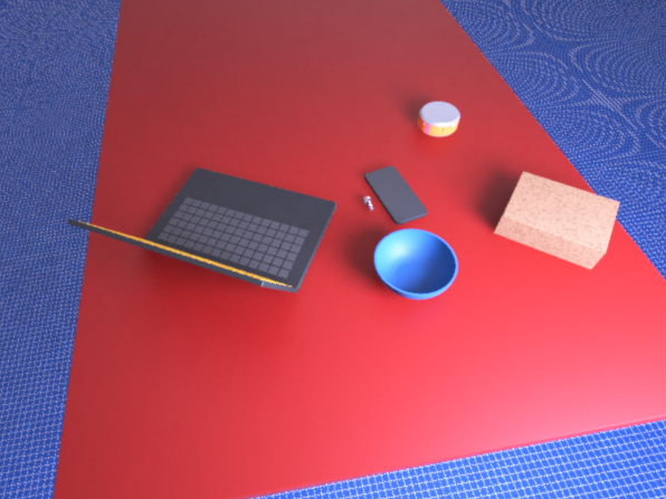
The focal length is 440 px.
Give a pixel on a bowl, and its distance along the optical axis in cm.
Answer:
(415,264), 79.1 cm

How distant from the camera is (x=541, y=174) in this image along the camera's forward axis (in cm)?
93.0

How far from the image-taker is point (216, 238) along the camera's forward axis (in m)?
0.807

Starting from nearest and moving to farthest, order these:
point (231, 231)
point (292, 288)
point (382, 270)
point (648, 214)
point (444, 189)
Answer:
point (292, 288)
point (382, 270)
point (231, 231)
point (444, 189)
point (648, 214)

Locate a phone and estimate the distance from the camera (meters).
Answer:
(395,195), 0.881 meters

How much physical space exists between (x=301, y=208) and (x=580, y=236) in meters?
0.476

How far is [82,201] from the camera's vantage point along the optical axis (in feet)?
6.788

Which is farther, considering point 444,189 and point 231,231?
point 444,189

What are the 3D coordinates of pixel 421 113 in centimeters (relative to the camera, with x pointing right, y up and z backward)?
(19.0, 29.7, -99.1)

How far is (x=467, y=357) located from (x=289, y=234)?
36.0 cm

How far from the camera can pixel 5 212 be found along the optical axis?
79.48 inches

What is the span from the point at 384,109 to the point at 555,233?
47.8 cm

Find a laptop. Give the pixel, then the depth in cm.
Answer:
(238,229), 81.9 cm

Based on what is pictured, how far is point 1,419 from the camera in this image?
145.0cm

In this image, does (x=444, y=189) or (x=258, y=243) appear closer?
(x=258, y=243)

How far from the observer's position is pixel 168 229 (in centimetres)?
81.6

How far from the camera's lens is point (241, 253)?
786 millimetres

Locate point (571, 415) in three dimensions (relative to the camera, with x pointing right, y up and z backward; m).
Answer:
(0.326, -0.230, -0.650)

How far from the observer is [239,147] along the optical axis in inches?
38.35

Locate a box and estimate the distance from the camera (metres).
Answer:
[559,220], 0.795 metres

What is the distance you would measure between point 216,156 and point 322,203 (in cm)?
28.0
